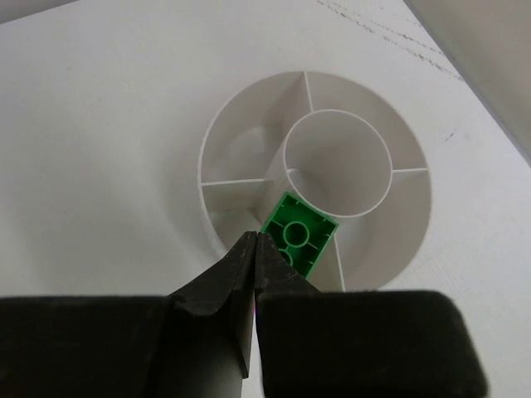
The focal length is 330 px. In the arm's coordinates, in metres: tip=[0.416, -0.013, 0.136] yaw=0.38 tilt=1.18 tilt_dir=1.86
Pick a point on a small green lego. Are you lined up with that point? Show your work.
Small green lego: pixel (301, 231)
Where the gripper would land, going straight down: (229, 264)
Offset right in the picture ≈ 0.025 m
Offset up in the picture ≈ 0.006 m
Picture right, in the arm's axes = (cos(yaw), sin(yaw)) = (cos(0.38), sin(0.38)) = (0.929, 0.371)
Picture up, in the arm's axes = (-sin(yaw), cos(yaw)) = (-0.371, 0.929)
Move = offset right × picture right + offset up × picture up = 0.025 × (0.929, 0.371) + 0.006 × (-0.371, 0.929) = (0.021, 0.015) m
New position = tip + move = (0.416, -0.013) + (0.021, 0.015) = (0.437, 0.002) m
Length of the move = √(0.021² + 0.015²) = 0.026 m
Lined up (within 0.02 m)? 0.026 ≥ 0.02, so no
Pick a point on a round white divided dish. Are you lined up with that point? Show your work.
Round white divided dish: pixel (312, 134)
Where the gripper would land, going straight down: (229, 264)
Offset right in the picture ≈ 0.045 m
Offset up in the picture ≈ 0.078 m
Picture right, in the arm's axes = (cos(yaw), sin(yaw)) = (cos(0.38), sin(0.38)) = (0.929, 0.371)
Picture up, in the arm's axes = (-sin(yaw), cos(yaw)) = (-0.371, 0.929)
Move = offset right × picture right + offset up × picture up = 0.045 × (0.929, 0.371) + 0.078 × (-0.371, 0.929) = (0.013, 0.089) m
New position = tip + move = (0.416, -0.013) + (0.013, 0.089) = (0.429, 0.076) m
Length of the move = √(0.013² + 0.089²) = 0.090 m
Lined up (within 0.02 m)? 0.090 ≥ 0.02, so no
